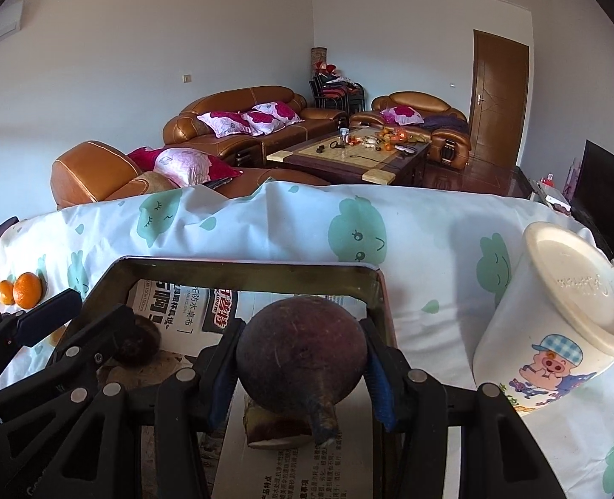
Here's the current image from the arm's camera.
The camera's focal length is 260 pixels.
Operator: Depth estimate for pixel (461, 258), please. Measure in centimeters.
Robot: 17.8 cm.
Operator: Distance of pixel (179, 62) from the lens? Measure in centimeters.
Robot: 194.1 cm.
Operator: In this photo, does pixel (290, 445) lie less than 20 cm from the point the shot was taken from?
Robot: Yes.
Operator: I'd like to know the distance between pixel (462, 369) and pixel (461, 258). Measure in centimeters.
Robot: 8.4 cm.
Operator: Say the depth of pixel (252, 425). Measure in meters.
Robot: 0.099 m.
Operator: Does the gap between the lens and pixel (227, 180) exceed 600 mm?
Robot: Yes.
